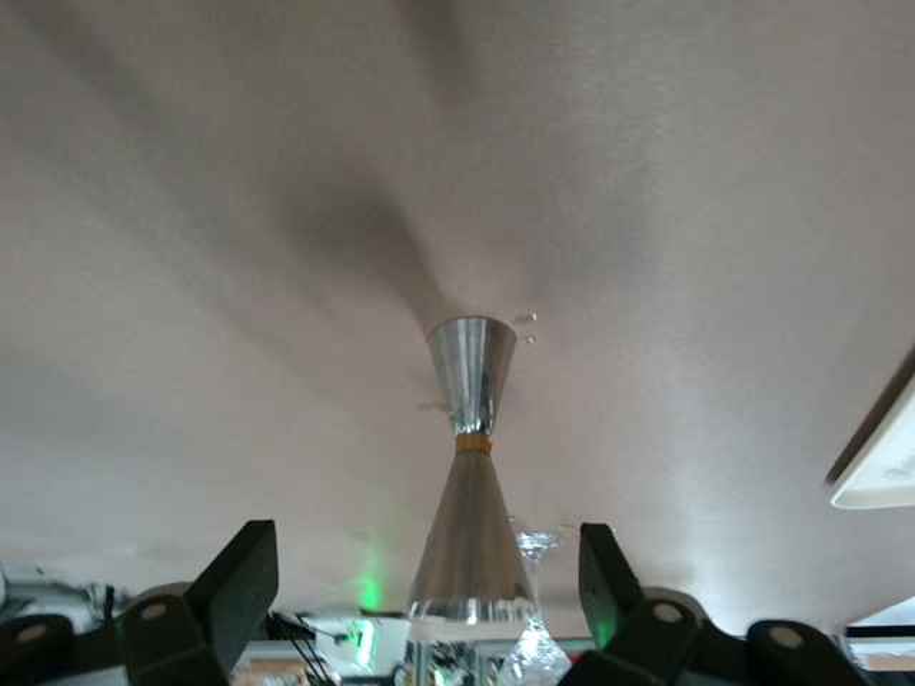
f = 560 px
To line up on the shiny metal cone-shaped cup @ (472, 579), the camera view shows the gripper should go down.
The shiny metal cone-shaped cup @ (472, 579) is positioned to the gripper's right.
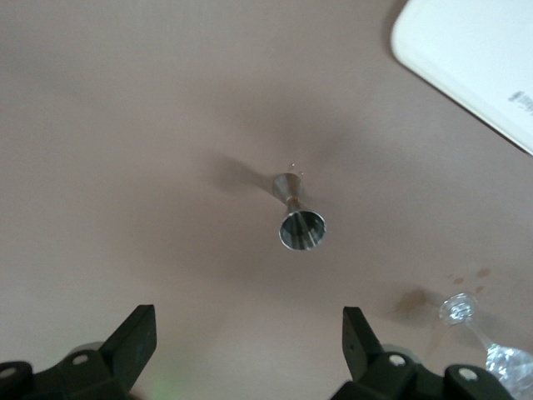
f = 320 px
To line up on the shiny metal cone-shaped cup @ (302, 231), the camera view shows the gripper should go up.
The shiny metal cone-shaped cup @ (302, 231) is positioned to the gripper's right.
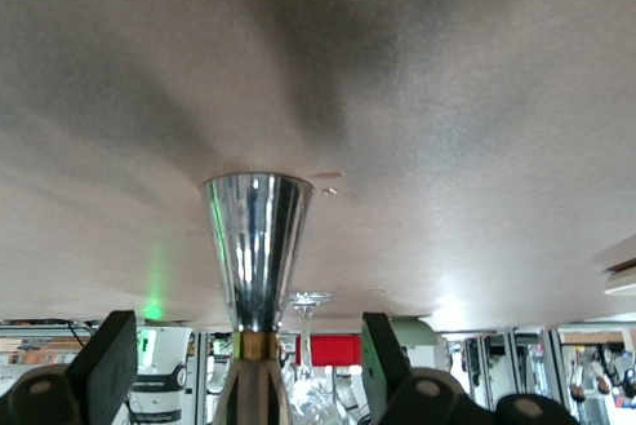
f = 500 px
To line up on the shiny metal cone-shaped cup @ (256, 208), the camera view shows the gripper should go up.
